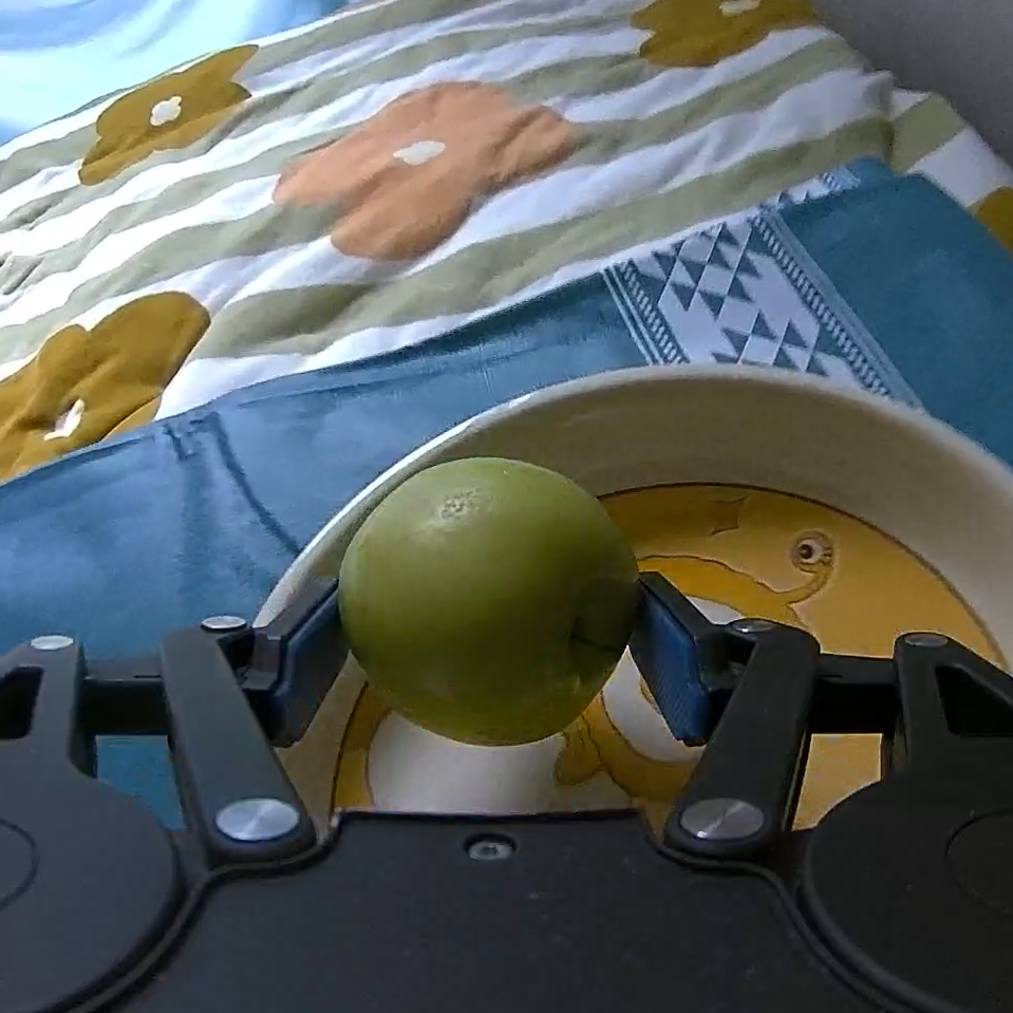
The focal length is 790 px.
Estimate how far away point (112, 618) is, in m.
0.226
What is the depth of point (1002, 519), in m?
0.156
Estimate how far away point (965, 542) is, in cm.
16.5
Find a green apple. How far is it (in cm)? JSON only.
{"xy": [489, 597], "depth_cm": 11.8}
